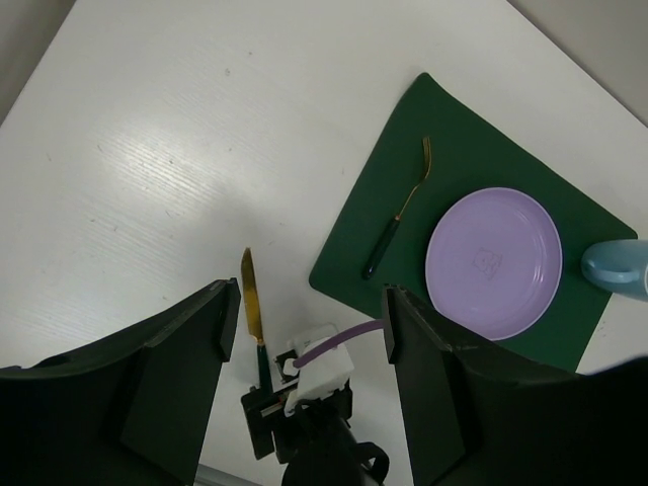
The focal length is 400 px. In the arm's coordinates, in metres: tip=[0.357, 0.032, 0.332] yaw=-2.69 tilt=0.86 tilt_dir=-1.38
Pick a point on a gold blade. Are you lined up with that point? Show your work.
Gold blade: at (250, 296)
Where the gripper would land if lowered vertically: (242, 244)
Gap right in the image ≈ 0.009 m
Gap up in the image ≈ -0.061 m
Image right, in the arm's axes = (cos(yaw), sin(yaw)) = (cos(-2.69), sin(-2.69)) = (-0.900, -0.436)
Image up, in the arm's axes = (-sin(yaw), cos(yaw)) = (0.436, -0.900)
Move = gap right × image right + gap up × image up = 0.009 × (-0.900, -0.436) + (-0.061) × (0.436, -0.900) = (-0.035, 0.051) m
Goal = tip + move = (0.357, 0.032) + (-0.035, 0.051) = (0.322, 0.083) m
Length of the move = √((-0.035)² + 0.051²) = 0.062 m
Lined up (within 0.02 m)? 0.062 ≥ 0.02, so no
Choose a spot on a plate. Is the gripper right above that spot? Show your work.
Plate: at (493, 262)
Where the gripper would land if lowered vertically: (242, 244)
Gap right in the image ≈ 0.330 m
Gap up in the image ≈ -0.029 m
Image right, in the arm's axes = (cos(yaw), sin(yaw)) = (cos(-2.69), sin(-2.69)) = (-0.900, -0.436)
Image up, in the arm's axes = (-sin(yaw), cos(yaw)) = (0.436, -0.900)
Move = gap right × image right + gap up × image up = 0.330 × (-0.900, -0.436) + (-0.029) × (0.436, -0.900) = (-0.310, -0.118) m
Goal = tip + move = (0.357, 0.032) + (-0.310, -0.118) = (0.047, -0.086) m
Length of the move = √((-0.310)² + (-0.118)²) = 0.332 m
Lined up (within 0.02 m)? 0.332 ≥ 0.02, so no
